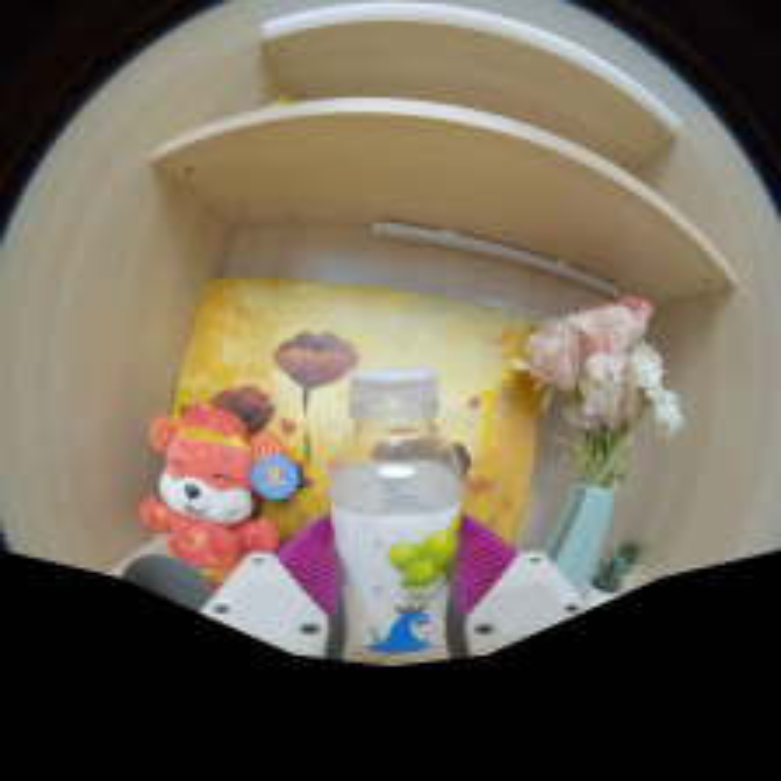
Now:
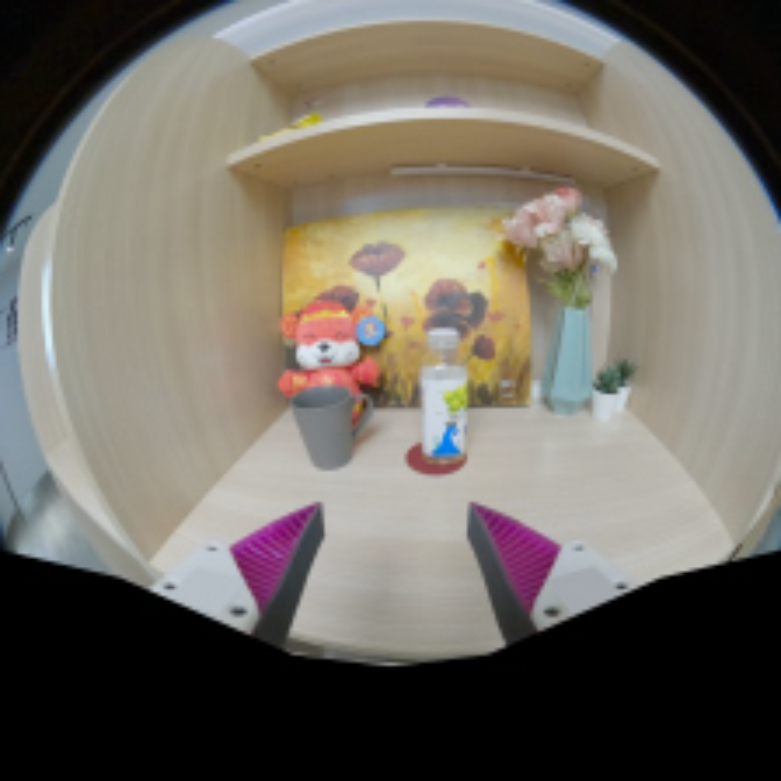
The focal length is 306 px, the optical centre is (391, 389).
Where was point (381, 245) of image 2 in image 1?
[327, 338]
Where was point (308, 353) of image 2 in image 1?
[171, 491]
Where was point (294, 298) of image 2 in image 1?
[191, 386]
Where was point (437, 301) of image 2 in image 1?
hidden
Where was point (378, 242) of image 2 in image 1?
[323, 332]
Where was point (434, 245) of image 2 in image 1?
[407, 356]
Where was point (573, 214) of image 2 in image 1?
[636, 342]
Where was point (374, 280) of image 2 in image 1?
[302, 393]
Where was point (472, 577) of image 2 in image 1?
out of view
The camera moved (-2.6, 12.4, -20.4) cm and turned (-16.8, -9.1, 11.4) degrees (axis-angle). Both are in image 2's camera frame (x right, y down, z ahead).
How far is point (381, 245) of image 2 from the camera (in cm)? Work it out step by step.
Same point in image 1: (327, 338)
Lens distortion: too large to triangulate
Depth by eye ≈ 55.5 cm
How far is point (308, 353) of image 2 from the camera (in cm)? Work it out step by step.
Same point in image 1: (171, 491)
Lens distortion: too large to triangulate
Depth by eye ≈ 49.5 cm
